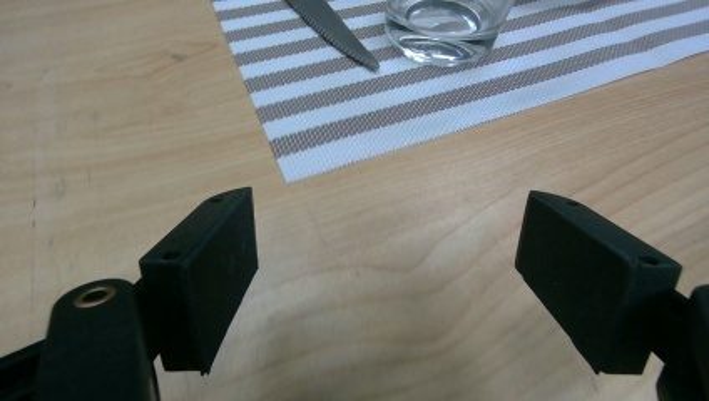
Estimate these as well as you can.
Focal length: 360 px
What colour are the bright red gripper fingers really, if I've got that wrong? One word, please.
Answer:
Black
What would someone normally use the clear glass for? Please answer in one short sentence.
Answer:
It is normally used for drinking water or other beverages.
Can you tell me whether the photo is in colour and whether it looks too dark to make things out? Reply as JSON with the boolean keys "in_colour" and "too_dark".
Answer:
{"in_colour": true, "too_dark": false}
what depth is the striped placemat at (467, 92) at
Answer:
~18.8 cm
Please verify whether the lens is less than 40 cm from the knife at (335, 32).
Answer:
yep
